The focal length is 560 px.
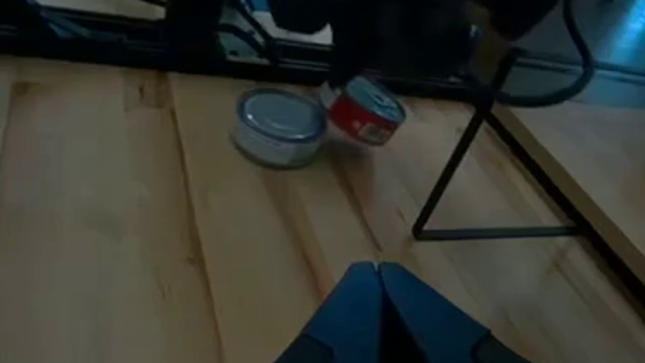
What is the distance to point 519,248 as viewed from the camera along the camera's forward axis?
51.6 centimetres

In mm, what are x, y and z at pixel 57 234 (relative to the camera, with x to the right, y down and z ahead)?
(-177, 35, 374)

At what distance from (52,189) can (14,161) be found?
4.1 cm

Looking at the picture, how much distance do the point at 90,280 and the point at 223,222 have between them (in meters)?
0.11

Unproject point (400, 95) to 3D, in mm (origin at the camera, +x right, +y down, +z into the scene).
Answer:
(95, -105, 694)

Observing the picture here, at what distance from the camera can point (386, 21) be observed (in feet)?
1.41

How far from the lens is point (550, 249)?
52.8cm

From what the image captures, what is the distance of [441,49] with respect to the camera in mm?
412

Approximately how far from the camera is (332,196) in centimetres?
49.5

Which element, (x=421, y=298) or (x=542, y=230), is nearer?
(x=421, y=298)

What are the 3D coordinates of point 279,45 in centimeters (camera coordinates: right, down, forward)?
(-4.9, -15.4, 64.4)

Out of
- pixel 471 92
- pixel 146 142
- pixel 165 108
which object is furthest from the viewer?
pixel 471 92

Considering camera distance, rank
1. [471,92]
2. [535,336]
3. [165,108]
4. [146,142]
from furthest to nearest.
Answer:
[471,92] → [165,108] → [146,142] → [535,336]

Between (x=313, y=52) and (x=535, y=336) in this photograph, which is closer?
(x=535, y=336)

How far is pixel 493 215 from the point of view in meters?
0.55

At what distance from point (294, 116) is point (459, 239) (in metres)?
0.18

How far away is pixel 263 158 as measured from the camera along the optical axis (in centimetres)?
49.6

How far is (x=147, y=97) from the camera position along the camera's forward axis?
534 mm

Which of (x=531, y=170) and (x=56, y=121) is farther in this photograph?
(x=531, y=170)

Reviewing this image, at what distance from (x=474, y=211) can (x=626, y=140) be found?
168mm

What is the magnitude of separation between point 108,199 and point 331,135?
239mm

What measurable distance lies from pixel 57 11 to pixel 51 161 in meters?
0.22

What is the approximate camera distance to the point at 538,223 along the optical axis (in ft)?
1.82
